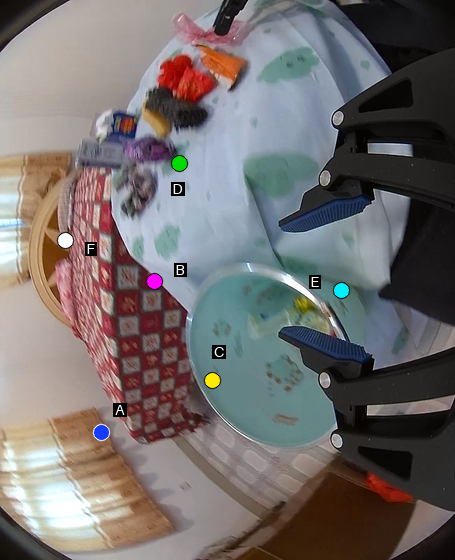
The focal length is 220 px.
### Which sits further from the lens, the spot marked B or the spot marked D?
The spot marked B

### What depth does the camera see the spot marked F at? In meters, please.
1.947 meters

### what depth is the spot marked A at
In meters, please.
1.461 meters

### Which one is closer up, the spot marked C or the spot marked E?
The spot marked E

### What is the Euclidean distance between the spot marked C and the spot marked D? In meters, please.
0.316 meters

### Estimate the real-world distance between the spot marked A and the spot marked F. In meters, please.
2.139 meters

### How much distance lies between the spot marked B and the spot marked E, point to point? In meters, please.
0.674 meters

